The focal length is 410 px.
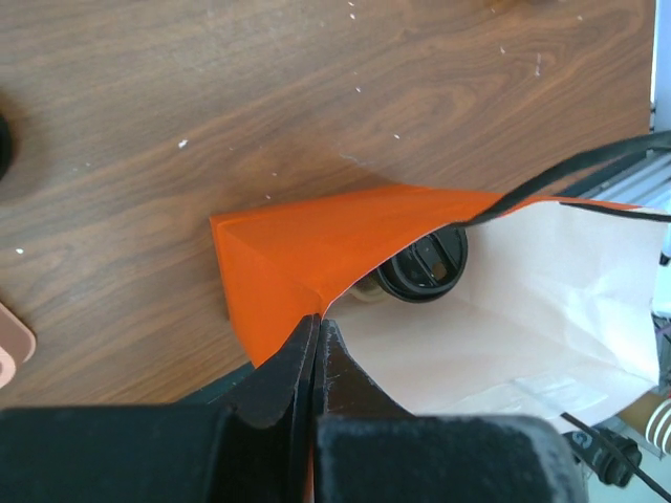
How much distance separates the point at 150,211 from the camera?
350mm

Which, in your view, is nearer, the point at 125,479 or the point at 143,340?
the point at 125,479

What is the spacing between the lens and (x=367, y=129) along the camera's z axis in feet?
1.365

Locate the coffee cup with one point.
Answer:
(421, 267)

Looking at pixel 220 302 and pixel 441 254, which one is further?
pixel 220 302

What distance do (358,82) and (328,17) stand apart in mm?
62

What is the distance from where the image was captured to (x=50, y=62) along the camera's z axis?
11.47 inches

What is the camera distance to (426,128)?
1.465 feet

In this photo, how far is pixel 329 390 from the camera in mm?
81

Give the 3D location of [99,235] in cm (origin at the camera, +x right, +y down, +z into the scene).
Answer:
(-20.3, -1.6, 33.8)

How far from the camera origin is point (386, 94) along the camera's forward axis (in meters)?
0.413

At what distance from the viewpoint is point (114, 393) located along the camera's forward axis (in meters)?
0.383

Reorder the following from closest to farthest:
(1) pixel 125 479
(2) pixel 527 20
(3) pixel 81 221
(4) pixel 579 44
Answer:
(1) pixel 125 479 → (3) pixel 81 221 → (2) pixel 527 20 → (4) pixel 579 44

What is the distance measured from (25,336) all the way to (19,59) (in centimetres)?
21.1

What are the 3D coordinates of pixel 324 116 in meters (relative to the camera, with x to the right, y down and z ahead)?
(-0.017, -0.133, 0.392)

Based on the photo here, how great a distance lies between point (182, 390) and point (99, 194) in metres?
0.208

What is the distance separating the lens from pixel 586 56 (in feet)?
1.706

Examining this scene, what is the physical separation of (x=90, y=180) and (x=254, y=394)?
319mm
